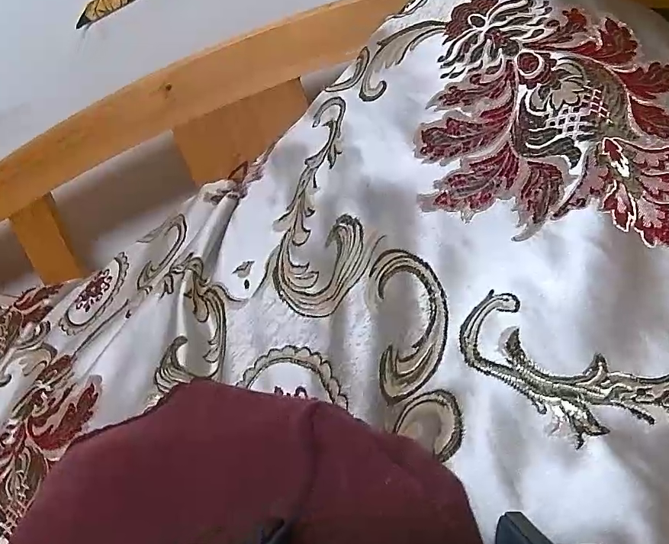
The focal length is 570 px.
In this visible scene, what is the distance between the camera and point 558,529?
134 millimetres

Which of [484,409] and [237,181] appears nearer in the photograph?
[484,409]

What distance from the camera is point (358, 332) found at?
0.255 metres

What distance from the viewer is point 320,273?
296 millimetres

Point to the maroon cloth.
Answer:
[249, 475]

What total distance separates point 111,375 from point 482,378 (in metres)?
0.222

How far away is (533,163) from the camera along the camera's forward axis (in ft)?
0.798

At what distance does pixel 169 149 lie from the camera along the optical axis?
0.504m

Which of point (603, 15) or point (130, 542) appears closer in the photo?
point (130, 542)

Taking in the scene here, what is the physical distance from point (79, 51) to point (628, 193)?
520 mm

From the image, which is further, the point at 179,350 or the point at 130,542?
the point at 179,350

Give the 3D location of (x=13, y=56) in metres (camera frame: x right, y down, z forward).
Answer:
(-0.339, -0.247, 0.503)

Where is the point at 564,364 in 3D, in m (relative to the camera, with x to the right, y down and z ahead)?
(0.078, 0.029, 0.179)

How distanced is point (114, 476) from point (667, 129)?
0.276 metres

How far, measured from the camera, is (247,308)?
30.4cm

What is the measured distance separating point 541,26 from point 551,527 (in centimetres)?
26.2

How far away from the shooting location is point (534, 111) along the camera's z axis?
25.9cm

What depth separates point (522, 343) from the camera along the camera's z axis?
190 millimetres
